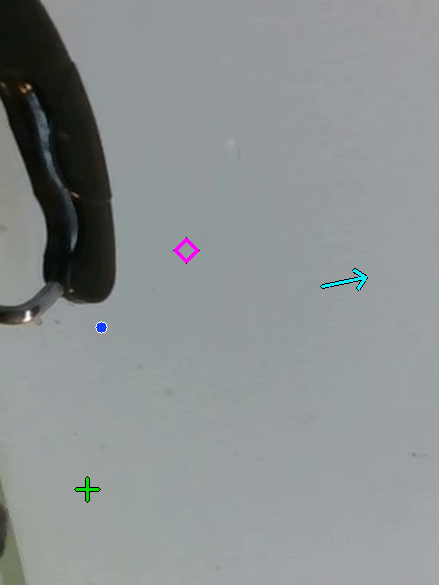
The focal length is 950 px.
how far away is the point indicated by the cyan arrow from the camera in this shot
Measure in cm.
approx. 33.9 centimetres
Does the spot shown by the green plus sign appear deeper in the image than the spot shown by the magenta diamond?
yes
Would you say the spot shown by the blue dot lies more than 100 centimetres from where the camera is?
no
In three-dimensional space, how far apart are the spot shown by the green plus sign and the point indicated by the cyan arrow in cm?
approx. 18.3 centimetres
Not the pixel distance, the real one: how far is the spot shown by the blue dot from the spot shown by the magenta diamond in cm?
approx. 5.8 centimetres
